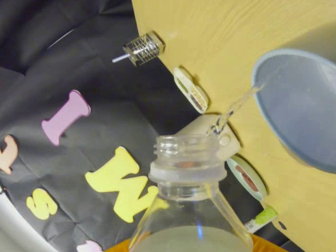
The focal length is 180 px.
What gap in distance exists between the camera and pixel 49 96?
0.782 meters

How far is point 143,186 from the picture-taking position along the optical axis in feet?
2.495

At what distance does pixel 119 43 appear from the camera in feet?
2.424

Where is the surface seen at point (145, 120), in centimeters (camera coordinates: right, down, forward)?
(-9.2, -2.6, 74.7)

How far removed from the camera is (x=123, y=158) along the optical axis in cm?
76.0

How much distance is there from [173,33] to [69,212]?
1.004 metres

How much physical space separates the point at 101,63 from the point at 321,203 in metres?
0.949

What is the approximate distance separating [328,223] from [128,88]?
851mm

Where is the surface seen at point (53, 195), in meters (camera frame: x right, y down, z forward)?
(-0.624, 0.377, 0.764)

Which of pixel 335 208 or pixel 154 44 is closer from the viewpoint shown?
pixel 335 208

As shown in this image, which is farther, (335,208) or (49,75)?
(49,75)

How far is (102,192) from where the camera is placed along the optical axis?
2.491 ft

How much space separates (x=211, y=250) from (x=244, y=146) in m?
0.473

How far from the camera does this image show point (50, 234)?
75.3cm

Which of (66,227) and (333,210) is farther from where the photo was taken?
(66,227)

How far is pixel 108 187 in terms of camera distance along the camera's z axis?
771 mm

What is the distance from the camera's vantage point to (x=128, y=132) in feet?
2.474
